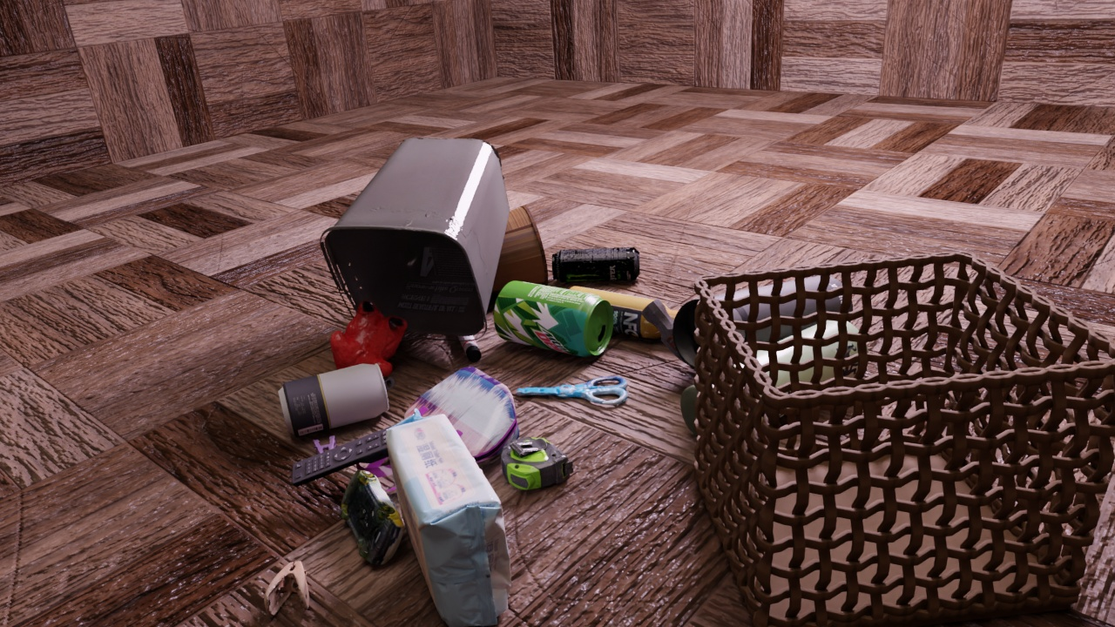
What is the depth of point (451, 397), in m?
0.812
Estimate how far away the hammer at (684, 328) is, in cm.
105.4
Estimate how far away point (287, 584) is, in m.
0.663
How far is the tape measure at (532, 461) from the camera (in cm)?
80.8
